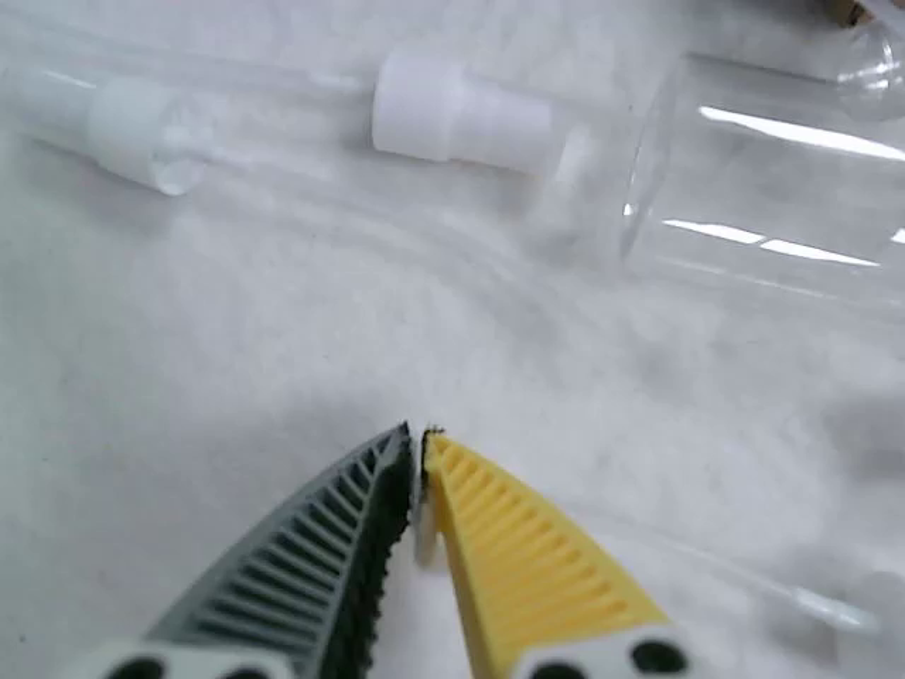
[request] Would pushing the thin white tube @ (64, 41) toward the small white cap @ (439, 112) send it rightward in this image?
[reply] yes
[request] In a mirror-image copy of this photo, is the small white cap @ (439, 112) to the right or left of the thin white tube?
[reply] left
